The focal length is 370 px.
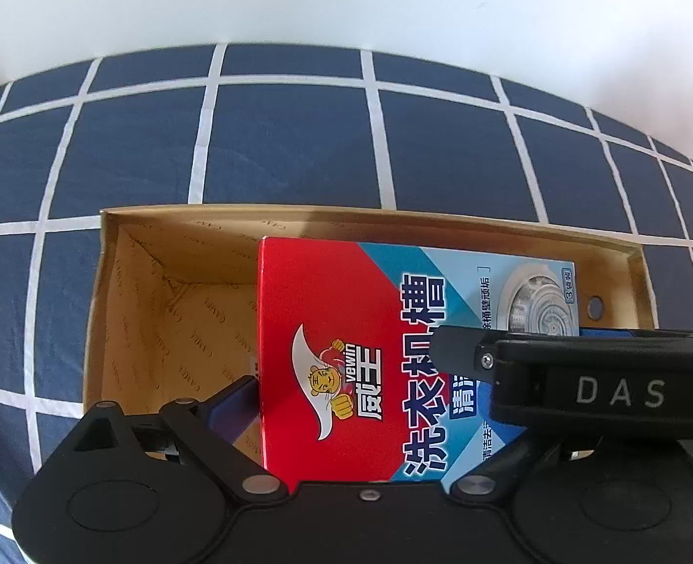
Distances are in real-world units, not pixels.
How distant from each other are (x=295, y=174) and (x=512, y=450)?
26.4 cm

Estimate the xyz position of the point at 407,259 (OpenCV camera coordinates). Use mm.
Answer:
(24, -9, 139)

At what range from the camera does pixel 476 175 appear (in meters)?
0.32

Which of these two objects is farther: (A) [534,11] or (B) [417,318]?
(A) [534,11]

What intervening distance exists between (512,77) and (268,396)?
0.43 m

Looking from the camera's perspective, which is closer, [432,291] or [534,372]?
[534,372]

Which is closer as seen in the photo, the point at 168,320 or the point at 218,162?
the point at 168,320

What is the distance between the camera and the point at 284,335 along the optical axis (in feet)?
0.42

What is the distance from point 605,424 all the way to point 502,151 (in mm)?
331

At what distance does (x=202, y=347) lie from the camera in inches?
9.03

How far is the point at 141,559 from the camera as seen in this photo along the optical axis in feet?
0.12

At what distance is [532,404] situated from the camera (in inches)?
2.88

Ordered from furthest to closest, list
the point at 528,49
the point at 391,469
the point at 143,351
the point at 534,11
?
the point at 528,49 → the point at 534,11 → the point at 143,351 → the point at 391,469

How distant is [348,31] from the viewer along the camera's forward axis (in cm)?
29.5

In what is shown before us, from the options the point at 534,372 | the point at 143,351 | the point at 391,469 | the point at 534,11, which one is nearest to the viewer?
the point at 534,372

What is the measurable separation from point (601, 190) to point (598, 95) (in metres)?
0.16

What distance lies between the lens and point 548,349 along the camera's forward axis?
0.07 metres

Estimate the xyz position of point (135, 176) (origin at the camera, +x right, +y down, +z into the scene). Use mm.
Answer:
(-180, -90, 263)

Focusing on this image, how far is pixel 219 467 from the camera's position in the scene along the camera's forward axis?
0.211 feet

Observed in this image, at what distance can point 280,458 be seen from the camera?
0.391 feet

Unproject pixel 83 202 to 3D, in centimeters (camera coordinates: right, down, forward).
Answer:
(-22.6, -6.9, 24.7)

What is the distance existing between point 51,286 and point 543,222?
0.44m

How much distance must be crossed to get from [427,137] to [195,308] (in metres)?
0.25
